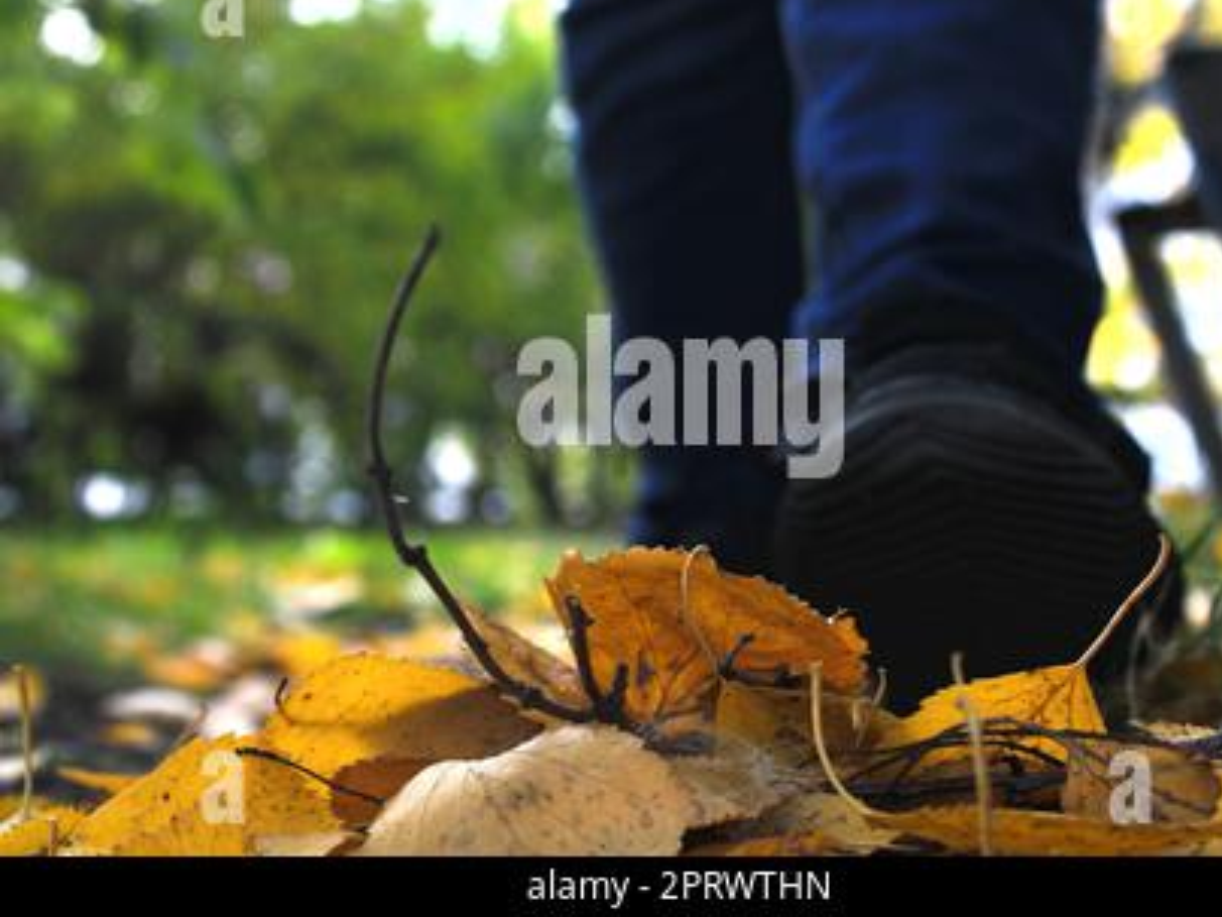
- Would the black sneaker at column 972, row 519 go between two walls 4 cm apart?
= no
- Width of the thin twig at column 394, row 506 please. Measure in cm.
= 0.3
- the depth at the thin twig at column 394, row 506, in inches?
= 19.5
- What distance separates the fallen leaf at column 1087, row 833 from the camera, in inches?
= 17.3
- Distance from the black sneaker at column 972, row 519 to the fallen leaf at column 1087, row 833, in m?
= 0.191
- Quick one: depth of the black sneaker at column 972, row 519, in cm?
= 62.4
